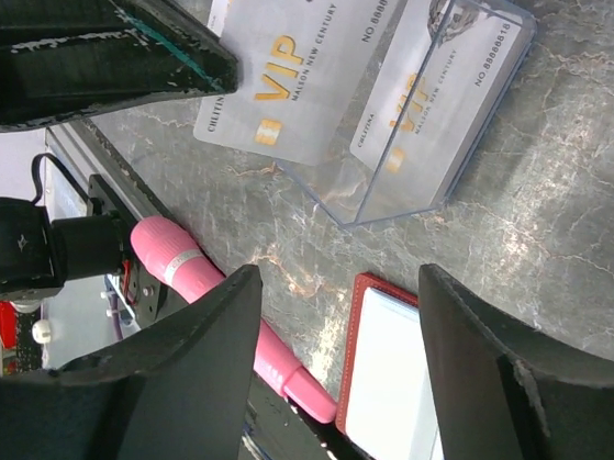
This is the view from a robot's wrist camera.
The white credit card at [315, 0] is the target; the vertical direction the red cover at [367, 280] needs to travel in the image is up.
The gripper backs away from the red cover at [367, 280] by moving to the left.
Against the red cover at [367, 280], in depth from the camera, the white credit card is closer.
